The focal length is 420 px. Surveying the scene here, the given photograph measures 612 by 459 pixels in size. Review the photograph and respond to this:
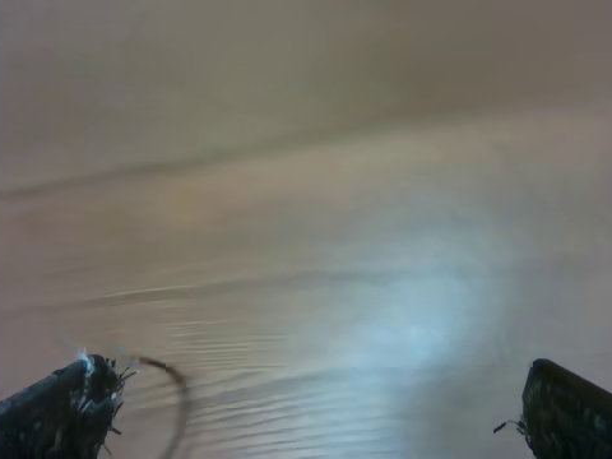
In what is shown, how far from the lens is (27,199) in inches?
22.82

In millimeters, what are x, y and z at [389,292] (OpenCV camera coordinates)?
(83, 62, 406)

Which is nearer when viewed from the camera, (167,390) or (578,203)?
(578,203)

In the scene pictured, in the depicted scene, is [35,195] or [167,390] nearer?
[167,390]

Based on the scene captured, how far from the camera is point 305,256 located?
0.442 m

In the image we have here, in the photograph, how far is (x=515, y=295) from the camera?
0.372 metres

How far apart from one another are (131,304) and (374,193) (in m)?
0.304

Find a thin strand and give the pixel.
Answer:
(185, 398)

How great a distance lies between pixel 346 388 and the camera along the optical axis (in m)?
0.391

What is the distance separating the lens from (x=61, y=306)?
512 millimetres

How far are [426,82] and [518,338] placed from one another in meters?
0.257

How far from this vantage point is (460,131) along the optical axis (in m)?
0.433

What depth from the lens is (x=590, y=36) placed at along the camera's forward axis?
35.1cm

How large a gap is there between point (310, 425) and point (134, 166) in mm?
374

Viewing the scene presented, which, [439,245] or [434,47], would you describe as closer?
[434,47]

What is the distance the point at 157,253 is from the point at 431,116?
1.150ft

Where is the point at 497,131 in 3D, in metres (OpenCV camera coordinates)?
(0.201, -0.102, 0.421)

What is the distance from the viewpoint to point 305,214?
0.456m
